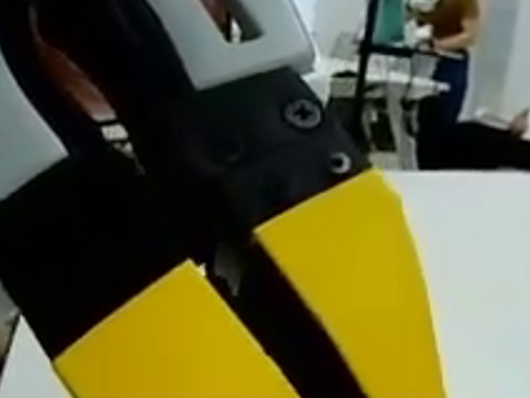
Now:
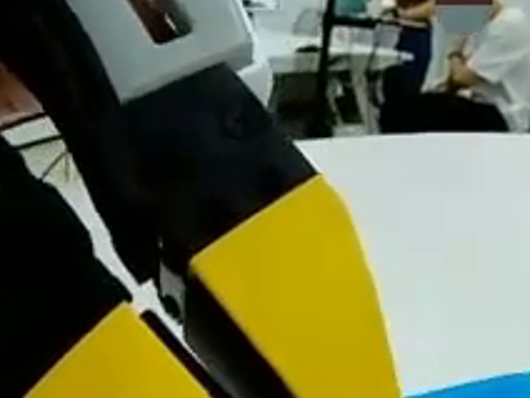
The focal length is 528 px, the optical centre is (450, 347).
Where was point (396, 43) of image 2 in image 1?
[432, 73]
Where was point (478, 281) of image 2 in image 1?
[506, 333]
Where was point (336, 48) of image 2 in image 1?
[372, 75]
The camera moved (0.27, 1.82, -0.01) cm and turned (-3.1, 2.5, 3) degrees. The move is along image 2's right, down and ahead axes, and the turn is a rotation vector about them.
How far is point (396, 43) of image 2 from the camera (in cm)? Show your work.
Match in image 1: (432, 73)
Lens distortion: too large to triangulate
Estimated depth ≈ 217.7 cm
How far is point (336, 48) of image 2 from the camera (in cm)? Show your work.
Match in image 1: (372, 75)
Lens distortion: too large to triangulate
Estimated depth ≈ 185.5 cm
